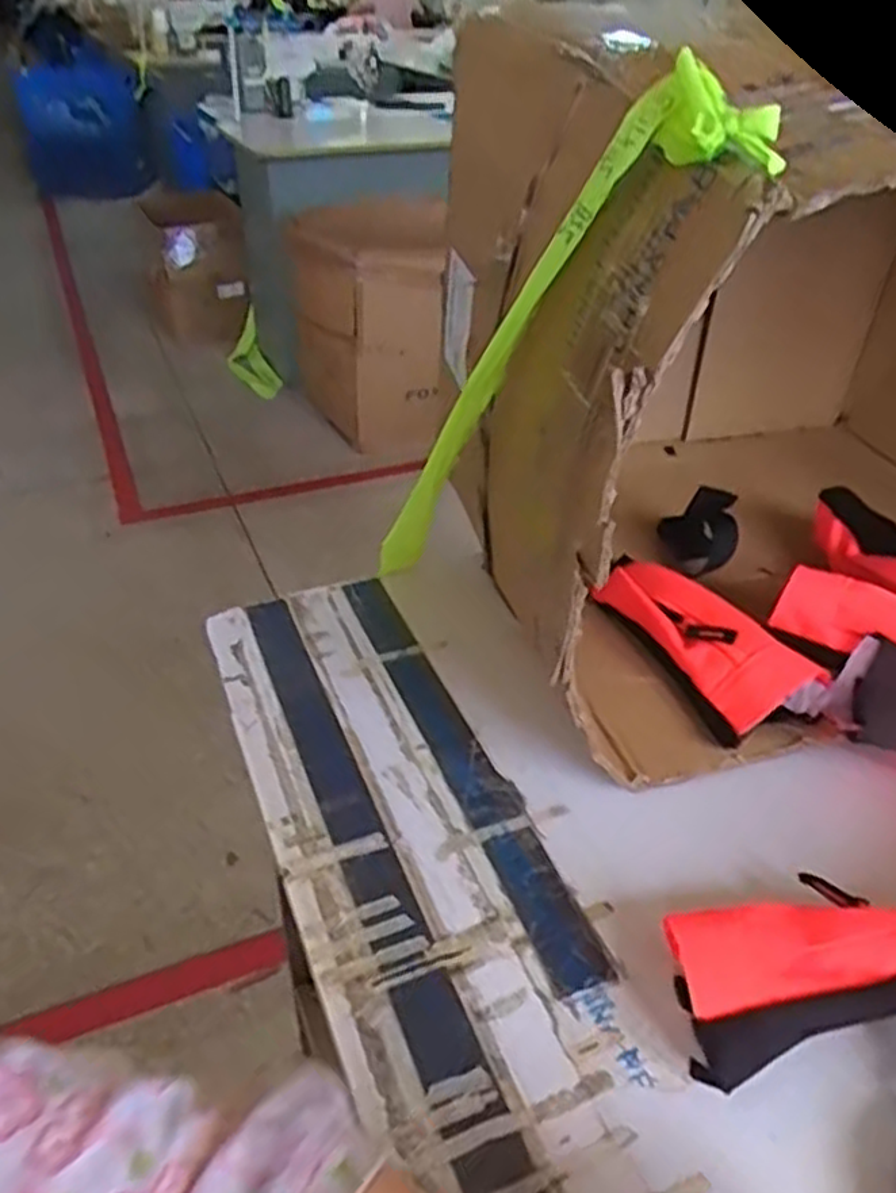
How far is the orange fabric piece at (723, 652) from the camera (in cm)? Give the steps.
Endpoints: (624, 559), (767, 721)
Physical span ~ 17.6 cm
Span in the image = sqrt((767 - 624)**2 + (721 - 559)**2) = 216 px
Focal length ~ 880 px
Distance from the camera = focal length * physical span / span in the image = 880 * 17.6 / 216 = 71.7 cm
